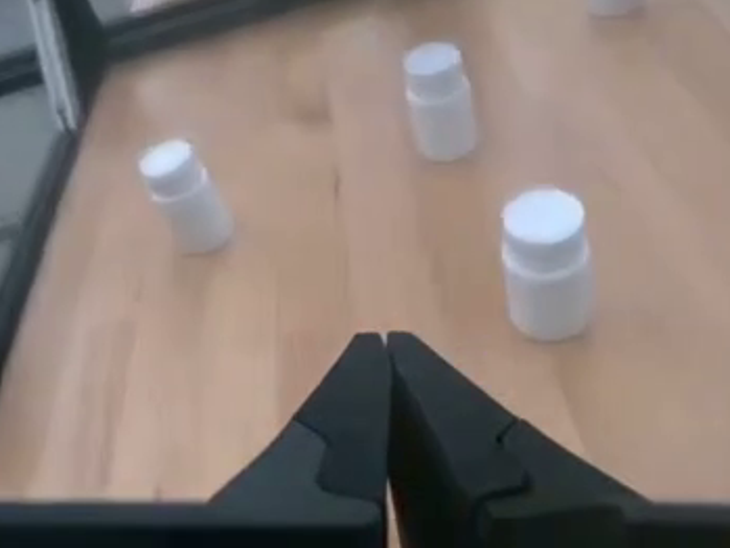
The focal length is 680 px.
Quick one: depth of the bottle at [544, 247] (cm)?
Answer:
It's 29.9 cm away.
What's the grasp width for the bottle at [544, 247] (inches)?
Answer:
Probably around 1.5 in.
